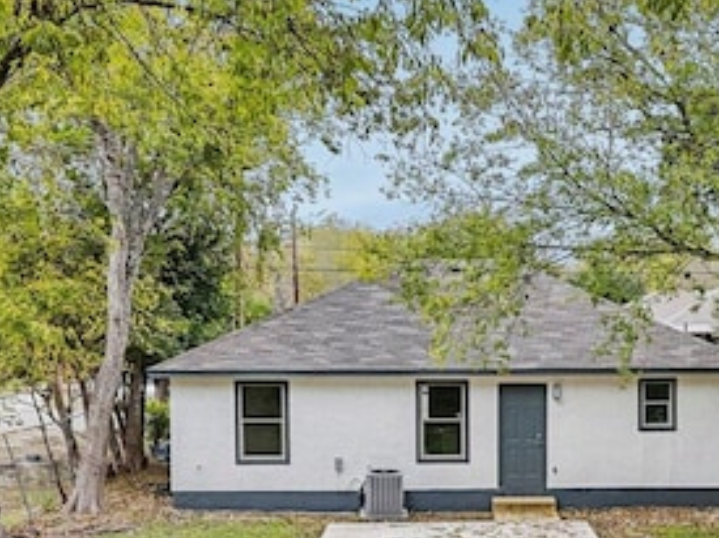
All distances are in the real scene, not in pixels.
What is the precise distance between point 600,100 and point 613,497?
6.13 meters

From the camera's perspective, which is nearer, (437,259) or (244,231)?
(437,259)

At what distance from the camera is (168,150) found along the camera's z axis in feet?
37.5

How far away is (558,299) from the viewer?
15.6m

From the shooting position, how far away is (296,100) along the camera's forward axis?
17.6 ft

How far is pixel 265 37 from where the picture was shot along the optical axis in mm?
4553

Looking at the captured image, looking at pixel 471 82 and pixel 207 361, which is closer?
pixel 471 82

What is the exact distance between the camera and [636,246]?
34.9 ft

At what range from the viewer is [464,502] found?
1342 centimetres

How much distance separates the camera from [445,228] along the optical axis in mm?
11339

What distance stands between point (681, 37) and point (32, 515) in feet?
36.3

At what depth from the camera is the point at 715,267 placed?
13811mm

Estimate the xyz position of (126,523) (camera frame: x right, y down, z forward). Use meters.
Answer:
(-3.24, 3.60, 12.92)

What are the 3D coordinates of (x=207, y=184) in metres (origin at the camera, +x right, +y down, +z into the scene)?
(-2.14, -1.17, 13.94)

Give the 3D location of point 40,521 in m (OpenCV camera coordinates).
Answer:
(-4.59, 3.70, 13.50)

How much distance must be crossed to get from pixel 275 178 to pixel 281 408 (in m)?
4.28

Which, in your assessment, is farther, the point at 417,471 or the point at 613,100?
the point at 417,471

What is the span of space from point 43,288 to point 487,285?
22.1 feet

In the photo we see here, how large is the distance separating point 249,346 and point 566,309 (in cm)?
525

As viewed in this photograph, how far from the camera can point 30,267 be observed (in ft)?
50.2

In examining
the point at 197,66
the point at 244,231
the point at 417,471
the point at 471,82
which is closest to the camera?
the point at 197,66

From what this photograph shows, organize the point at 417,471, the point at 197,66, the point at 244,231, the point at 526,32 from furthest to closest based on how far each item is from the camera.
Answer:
the point at 244,231, the point at 417,471, the point at 197,66, the point at 526,32

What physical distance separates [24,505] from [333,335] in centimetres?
536
